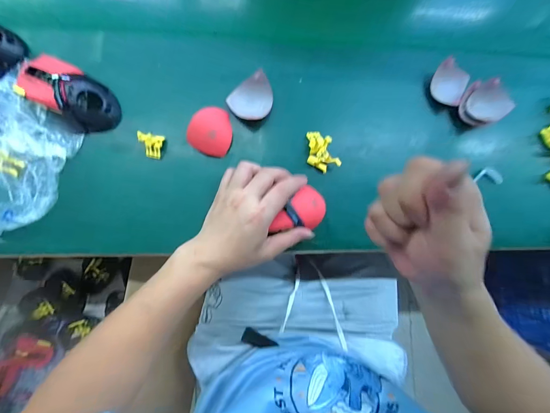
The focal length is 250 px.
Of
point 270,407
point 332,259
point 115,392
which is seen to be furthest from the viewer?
point 332,259

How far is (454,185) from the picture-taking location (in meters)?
0.144

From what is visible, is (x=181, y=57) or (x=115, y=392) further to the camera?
(x=181, y=57)

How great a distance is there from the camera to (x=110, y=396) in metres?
0.253

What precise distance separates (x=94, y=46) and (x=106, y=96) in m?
0.083

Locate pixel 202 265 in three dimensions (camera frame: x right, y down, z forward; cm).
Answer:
(-8.0, 6.5, 28.1)

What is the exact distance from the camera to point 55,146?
1.056ft

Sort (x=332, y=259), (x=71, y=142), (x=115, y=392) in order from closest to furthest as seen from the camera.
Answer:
(x=115, y=392) → (x=71, y=142) → (x=332, y=259)

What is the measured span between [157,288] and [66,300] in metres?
0.489

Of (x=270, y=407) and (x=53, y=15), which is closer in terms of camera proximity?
(x=270, y=407)

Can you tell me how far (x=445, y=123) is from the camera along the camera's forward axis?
15.39 inches

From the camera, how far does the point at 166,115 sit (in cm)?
34.7

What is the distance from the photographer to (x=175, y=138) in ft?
1.132

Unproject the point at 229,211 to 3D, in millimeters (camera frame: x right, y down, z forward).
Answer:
(-52, 6, 292)

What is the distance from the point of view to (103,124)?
0.331 meters

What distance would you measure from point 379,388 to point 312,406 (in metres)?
0.090

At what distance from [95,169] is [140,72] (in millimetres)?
146

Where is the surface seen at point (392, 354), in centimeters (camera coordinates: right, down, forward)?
(21.1, 26.6, 45.9)

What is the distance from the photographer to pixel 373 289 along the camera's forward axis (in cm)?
46.7

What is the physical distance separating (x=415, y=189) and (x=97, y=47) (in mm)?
433

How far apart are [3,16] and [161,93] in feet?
0.714

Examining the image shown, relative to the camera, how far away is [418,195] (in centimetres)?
16.4
